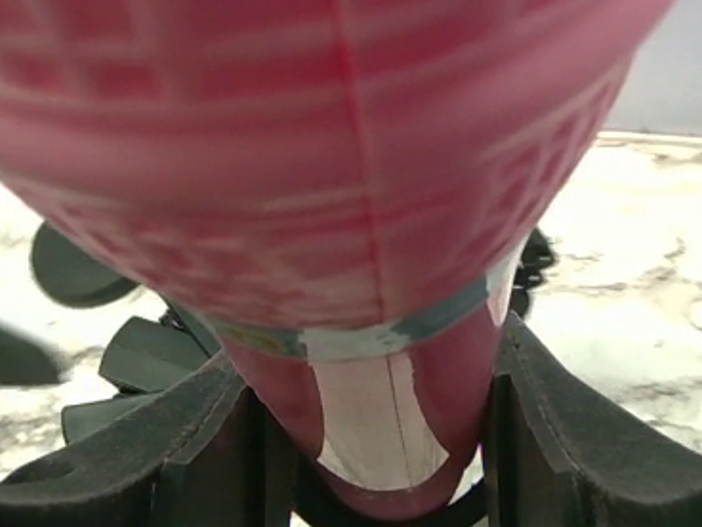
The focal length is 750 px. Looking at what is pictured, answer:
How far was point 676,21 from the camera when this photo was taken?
47.5 cm

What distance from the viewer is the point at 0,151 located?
52mm

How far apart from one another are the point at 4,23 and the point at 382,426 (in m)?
0.067

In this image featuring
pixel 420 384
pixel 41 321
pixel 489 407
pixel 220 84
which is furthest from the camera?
pixel 41 321

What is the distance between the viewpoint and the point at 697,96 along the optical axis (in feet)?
1.716

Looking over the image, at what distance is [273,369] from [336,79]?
0.154 feet

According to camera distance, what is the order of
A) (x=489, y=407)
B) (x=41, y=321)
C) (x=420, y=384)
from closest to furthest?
(x=420, y=384) < (x=489, y=407) < (x=41, y=321)

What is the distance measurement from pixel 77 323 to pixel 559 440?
559mm

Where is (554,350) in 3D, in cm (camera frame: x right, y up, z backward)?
(13.5, -5.8, -49.1)

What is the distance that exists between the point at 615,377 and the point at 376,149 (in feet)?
1.508

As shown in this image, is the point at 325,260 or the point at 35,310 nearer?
the point at 325,260

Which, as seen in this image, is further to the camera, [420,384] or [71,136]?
[420,384]

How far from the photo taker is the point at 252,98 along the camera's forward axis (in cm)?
4.8

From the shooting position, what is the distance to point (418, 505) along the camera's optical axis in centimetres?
12.2

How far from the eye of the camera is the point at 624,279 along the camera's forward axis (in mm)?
503

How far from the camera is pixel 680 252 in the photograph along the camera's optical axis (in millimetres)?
504

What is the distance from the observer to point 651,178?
21.24 inches

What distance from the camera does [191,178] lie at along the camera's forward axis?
51 millimetres

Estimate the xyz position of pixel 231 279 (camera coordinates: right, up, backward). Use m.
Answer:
(-0.010, -0.001, -0.064)

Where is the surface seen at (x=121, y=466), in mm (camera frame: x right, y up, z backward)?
(-22, -20, -76)

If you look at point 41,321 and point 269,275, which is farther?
point 41,321
